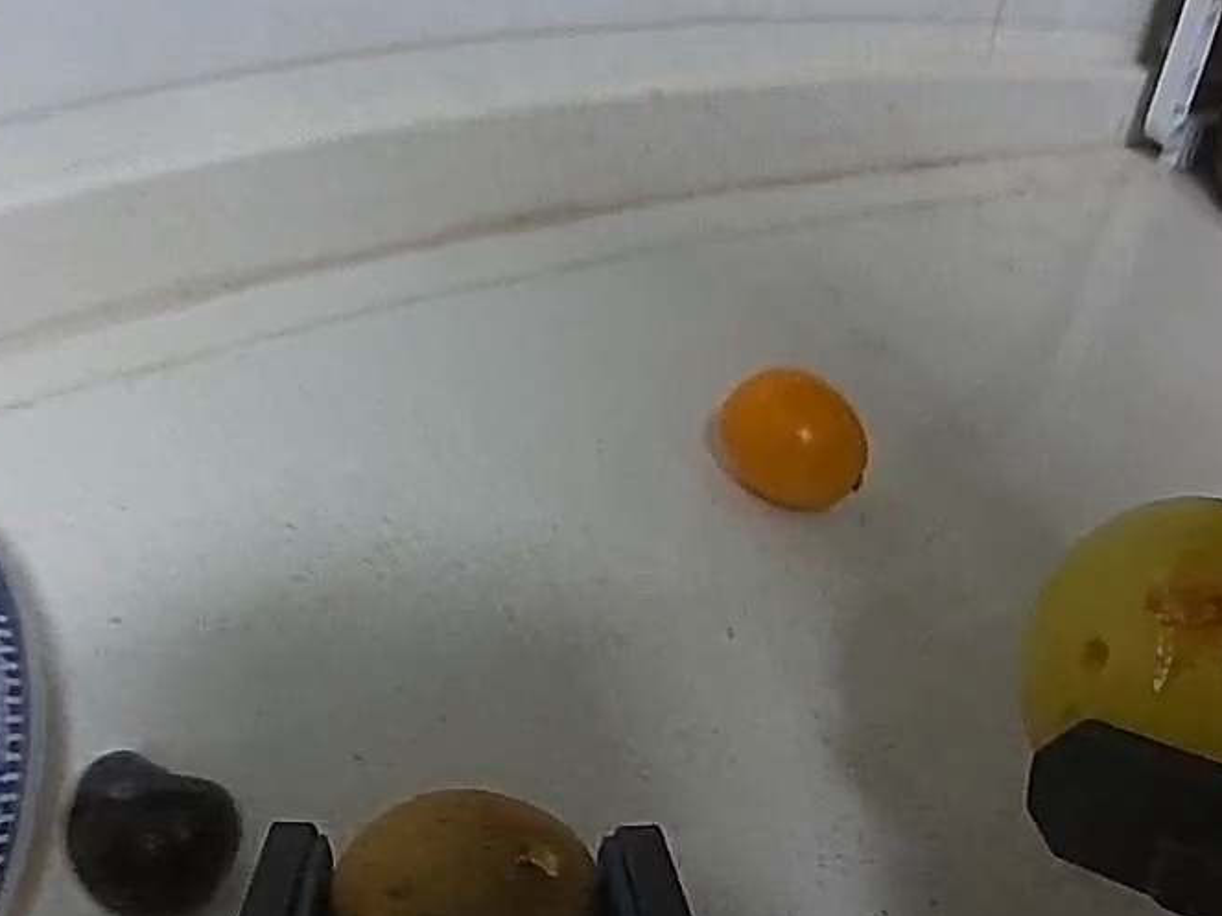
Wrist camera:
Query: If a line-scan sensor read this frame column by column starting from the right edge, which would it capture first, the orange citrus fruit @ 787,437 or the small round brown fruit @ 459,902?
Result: the orange citrus fruit
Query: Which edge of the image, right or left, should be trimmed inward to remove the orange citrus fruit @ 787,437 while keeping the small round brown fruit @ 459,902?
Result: right
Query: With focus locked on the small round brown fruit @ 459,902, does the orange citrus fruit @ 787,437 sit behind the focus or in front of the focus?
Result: behind the focus
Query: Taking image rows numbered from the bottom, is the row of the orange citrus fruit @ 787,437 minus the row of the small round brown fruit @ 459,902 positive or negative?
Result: positive
